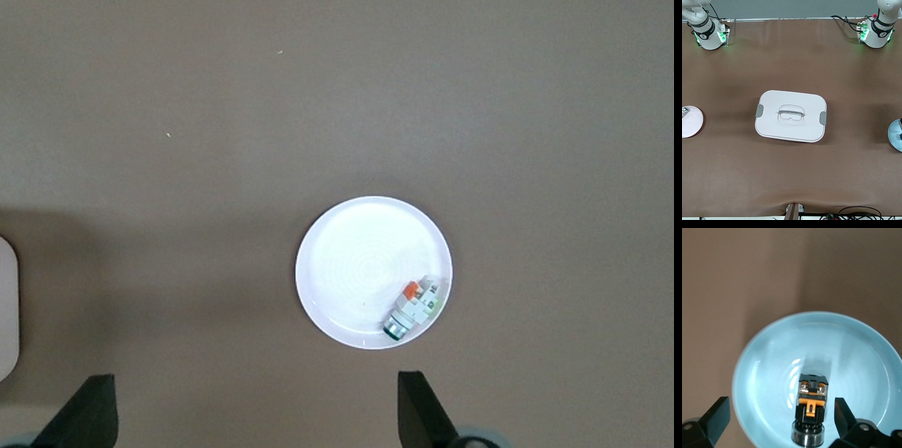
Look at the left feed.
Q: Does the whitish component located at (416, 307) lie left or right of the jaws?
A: Right.
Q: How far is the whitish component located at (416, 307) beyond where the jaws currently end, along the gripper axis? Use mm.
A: Around 376 mm.
